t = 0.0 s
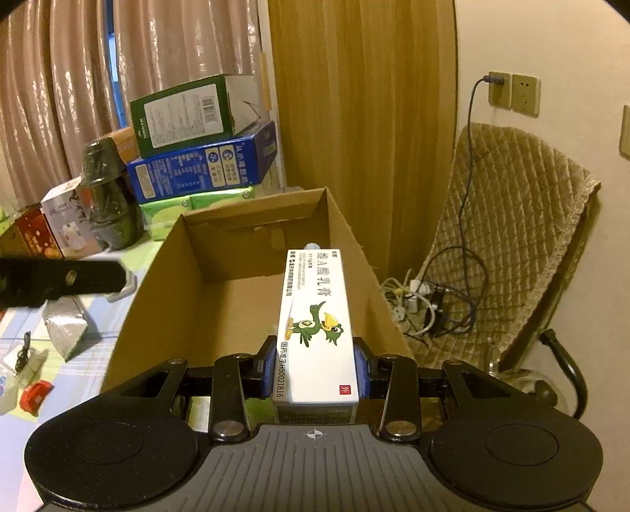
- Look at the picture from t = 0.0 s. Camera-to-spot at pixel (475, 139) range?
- About 56.8 cm
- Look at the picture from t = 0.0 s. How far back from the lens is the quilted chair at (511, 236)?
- About 50.6 cm
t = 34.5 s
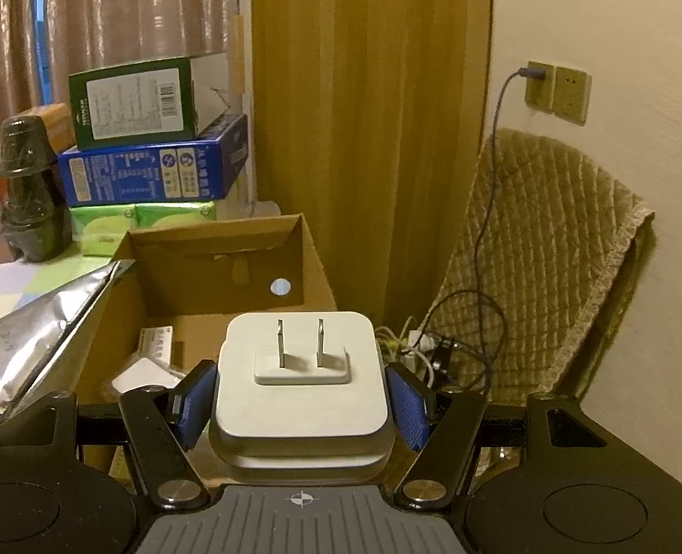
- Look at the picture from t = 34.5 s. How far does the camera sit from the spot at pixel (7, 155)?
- About 48.1 cm
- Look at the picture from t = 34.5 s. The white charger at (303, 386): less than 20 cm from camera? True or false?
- True
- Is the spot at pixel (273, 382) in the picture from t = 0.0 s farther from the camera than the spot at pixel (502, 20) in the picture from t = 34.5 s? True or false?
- False
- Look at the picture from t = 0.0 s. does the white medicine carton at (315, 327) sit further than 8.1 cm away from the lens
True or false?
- True
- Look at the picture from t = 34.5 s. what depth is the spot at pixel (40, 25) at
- About 105.6 cm
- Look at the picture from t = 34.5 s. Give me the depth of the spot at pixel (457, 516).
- About 5.4 cm
